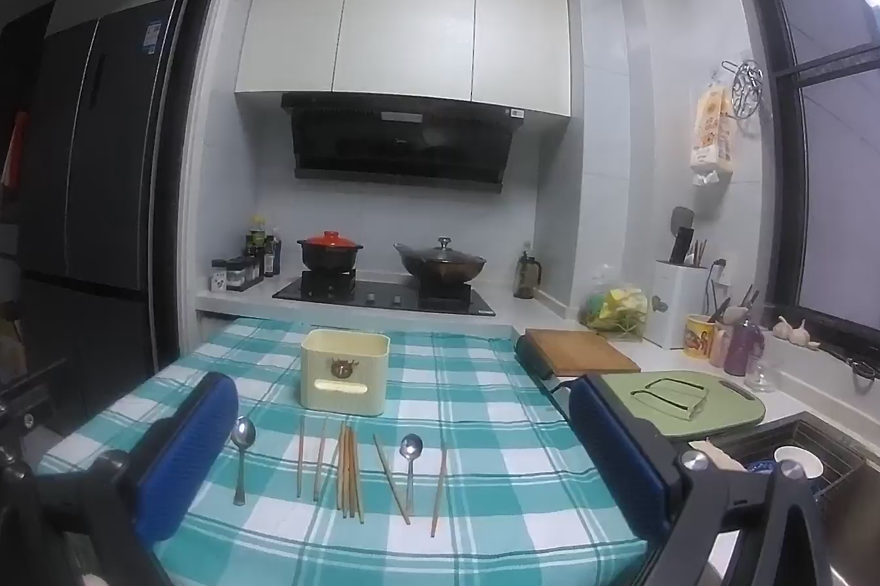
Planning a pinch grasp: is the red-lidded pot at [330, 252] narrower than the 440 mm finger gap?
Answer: Yes.
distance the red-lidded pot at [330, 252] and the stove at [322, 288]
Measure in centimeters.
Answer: ~13.2 cm.
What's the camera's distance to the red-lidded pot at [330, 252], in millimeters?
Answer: ~1423 mm.
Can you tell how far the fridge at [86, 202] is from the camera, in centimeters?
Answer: ~112.6 cm.
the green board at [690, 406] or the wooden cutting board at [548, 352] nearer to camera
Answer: The green board.
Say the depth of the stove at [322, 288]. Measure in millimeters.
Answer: ~1439 mm.
